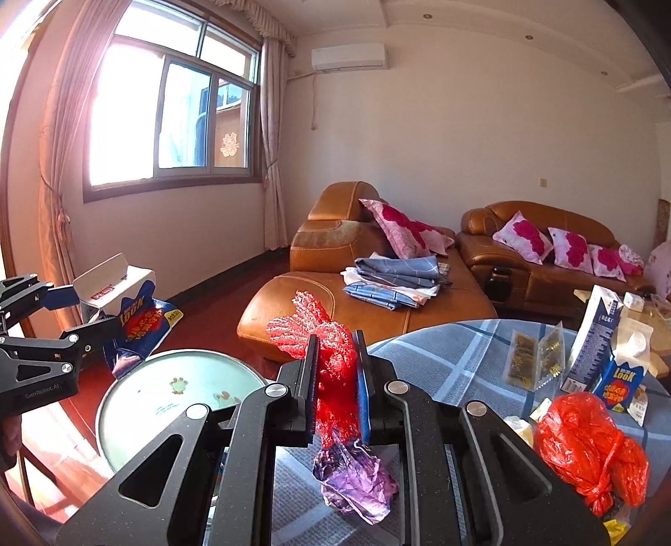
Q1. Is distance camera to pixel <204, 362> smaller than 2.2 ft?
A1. Yes

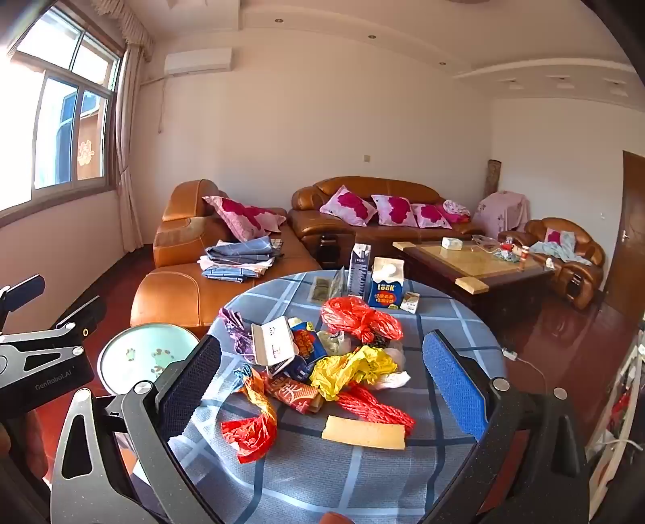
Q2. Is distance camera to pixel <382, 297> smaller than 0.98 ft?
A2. No

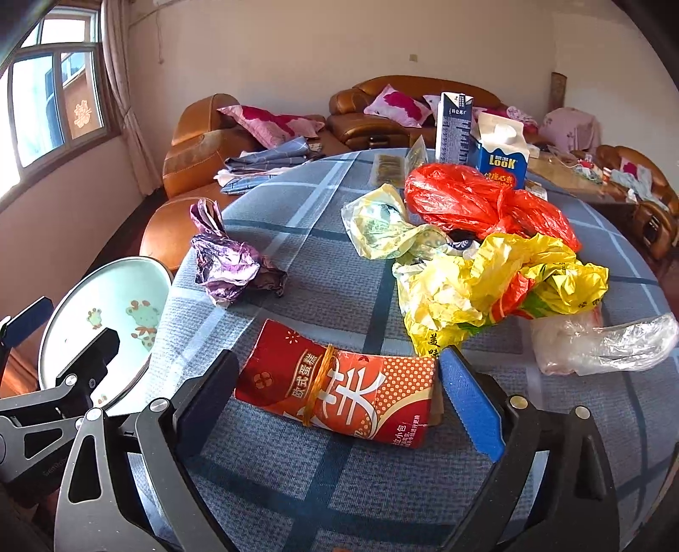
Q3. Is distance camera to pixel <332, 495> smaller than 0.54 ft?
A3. Yes

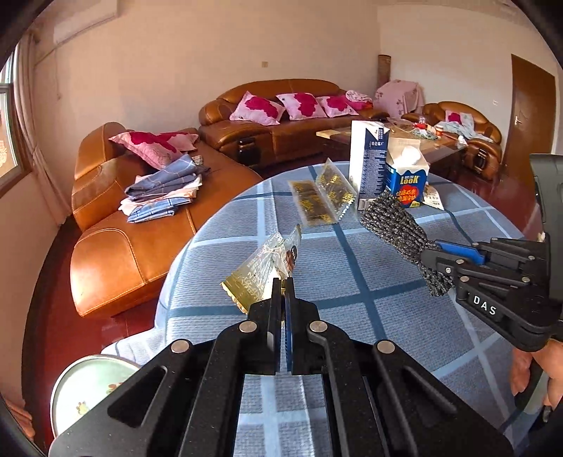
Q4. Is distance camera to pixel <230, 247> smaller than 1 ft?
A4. Yes

